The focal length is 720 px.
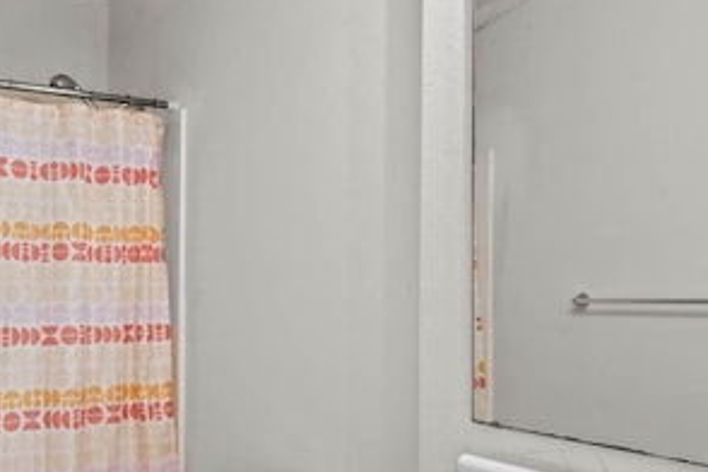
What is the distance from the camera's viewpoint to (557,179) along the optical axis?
4.02ft

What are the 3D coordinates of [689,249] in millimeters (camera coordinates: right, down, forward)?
(439, 23, 1065)

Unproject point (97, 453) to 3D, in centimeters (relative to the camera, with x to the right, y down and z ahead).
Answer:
(-76, 65, 200)

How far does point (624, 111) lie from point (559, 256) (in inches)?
9.1

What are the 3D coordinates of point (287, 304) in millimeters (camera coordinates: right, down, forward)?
(-170, 172, 1758)

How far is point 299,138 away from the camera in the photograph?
68.9 inches

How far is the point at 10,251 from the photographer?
1890mm

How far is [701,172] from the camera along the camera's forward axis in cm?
105

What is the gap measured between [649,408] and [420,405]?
43 centimetres

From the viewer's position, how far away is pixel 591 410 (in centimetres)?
114

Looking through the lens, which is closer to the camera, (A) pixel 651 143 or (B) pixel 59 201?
(A) pixel 651 143

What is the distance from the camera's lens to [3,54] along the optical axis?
2.58m

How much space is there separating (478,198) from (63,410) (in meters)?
1.34

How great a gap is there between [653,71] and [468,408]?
61 cm

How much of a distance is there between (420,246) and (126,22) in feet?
5.94

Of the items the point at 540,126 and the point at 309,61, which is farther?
the point at 309,61

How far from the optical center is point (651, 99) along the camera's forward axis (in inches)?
44.0

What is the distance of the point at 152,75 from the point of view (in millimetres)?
2467

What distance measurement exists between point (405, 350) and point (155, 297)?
3.26ft

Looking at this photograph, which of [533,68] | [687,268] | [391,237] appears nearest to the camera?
[687,268]

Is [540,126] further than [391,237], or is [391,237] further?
[391,237]

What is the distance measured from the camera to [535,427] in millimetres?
1204

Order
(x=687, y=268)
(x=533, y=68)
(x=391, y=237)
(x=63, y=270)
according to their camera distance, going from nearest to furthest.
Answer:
1. (x=687, y=268)
2. (x=533, y=68)
3. (x=391, y=237)
4. (x=63, y=270)
